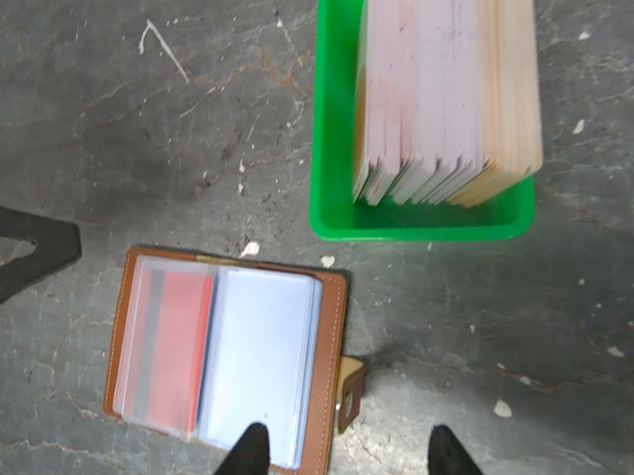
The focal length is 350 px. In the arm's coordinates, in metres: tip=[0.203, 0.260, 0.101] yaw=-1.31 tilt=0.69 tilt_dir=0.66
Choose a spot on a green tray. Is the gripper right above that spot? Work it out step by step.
Green tray: pixel (341, 2)
Going straight down, the gripper lands at: (398, 375)
Error right in the image ≈ -0.020 m
Error up in the image ≈ 0.181 m
Image right, in the arm's axes = (cos(yaw), sin(yaw)) = (cos(-1.31), sin(-1.31)) = (0.258, -0.966)
Image up, in the arm's axes = (-sin(yaw), cos(yaw)) = (0.966, 0.258)
Move = error right · image right + error up · image up = -0.020 · (0.258, -0.966) + 0.181 · (0.966, 0.258) = (0.170, 0.066) m
Goal = tip + move = (0.203, 0.260) + (0.170, 0.066) = (0.373, 0.326) m
Distance to move = √(0.170² + 0.066²) = 0.182 m
Lined up (within 0.02 m)? 0.182 ≥ 0.02, so no
